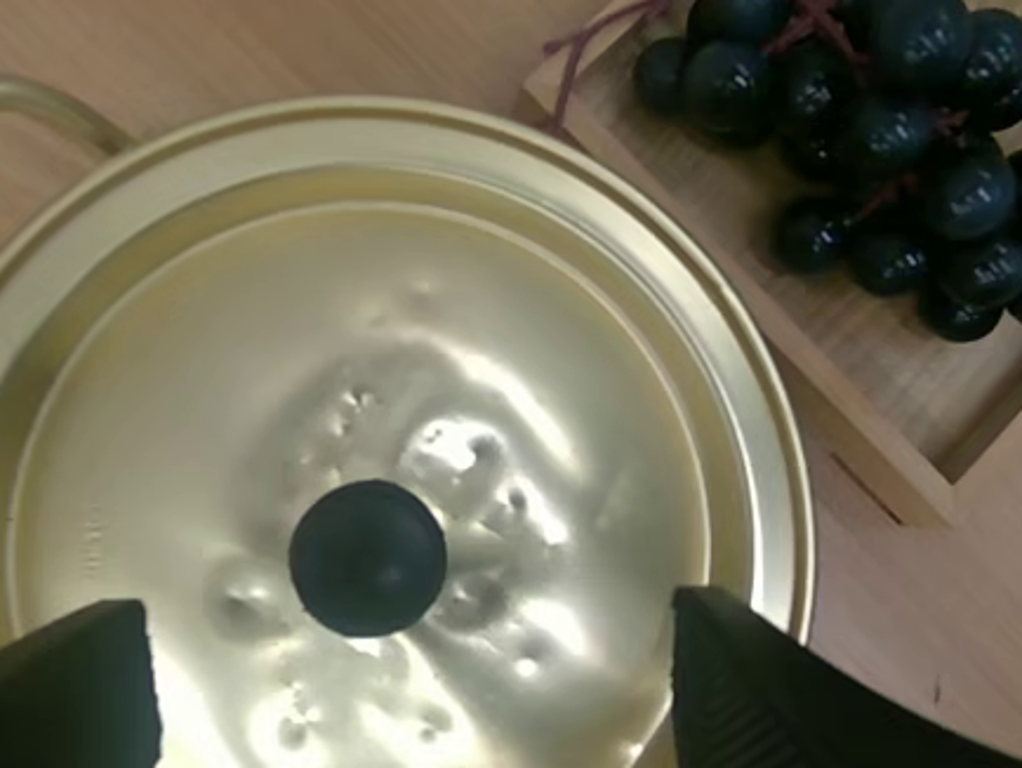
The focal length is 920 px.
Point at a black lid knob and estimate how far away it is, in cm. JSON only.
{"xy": [370, 545], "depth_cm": 14.2}
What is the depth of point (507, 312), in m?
0.179
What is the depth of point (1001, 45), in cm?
20.4
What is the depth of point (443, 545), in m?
0.159
